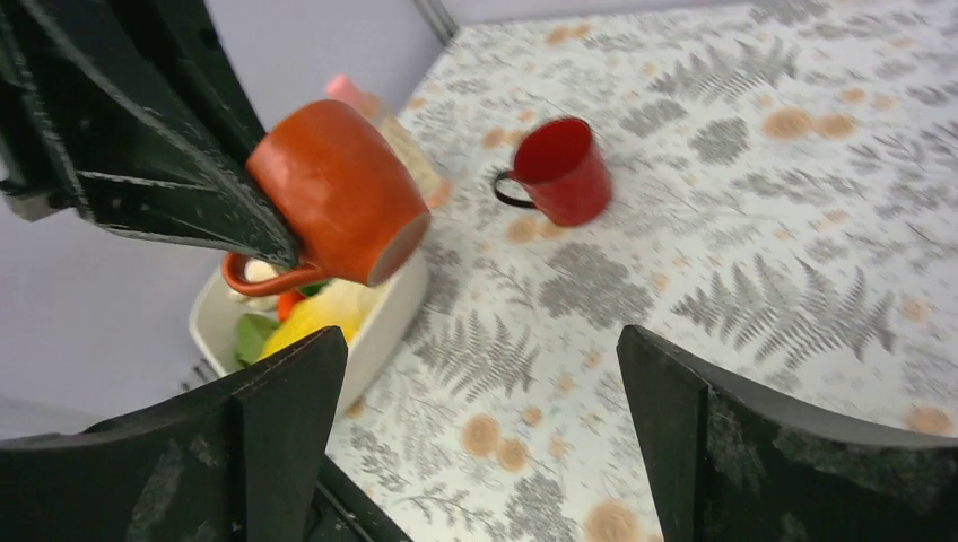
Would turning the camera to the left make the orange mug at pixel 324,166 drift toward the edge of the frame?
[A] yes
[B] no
B
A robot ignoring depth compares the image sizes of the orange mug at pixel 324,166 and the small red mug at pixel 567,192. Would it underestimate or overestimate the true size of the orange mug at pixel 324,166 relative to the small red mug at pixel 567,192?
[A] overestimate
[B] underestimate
A
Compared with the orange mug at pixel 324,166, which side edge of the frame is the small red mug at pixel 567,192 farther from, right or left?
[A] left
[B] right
A
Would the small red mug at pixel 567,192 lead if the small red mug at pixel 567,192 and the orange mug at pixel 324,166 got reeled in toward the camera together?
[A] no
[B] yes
A
